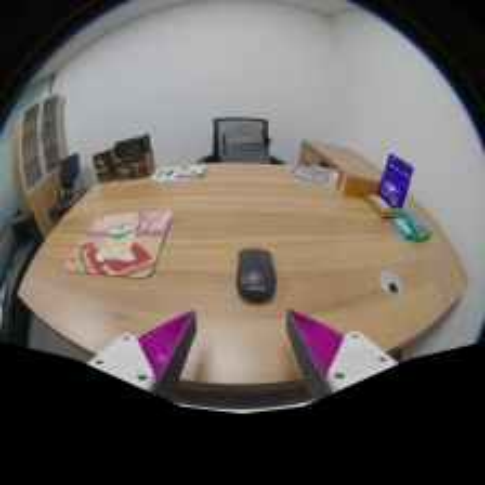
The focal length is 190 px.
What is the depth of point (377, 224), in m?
0.449
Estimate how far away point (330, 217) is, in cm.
45.6
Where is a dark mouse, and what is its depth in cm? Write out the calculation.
Location: (256, 276)
Edge pixels: (239, 274), (273, 274)
Size in pixels = 273 - 239 = 34 px
Real size ≈ 5.2 cm
Depth = focal length · real size / size in pixels = 190 · 5.2 / 34 = 29.1 cm
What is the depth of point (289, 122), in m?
1.520
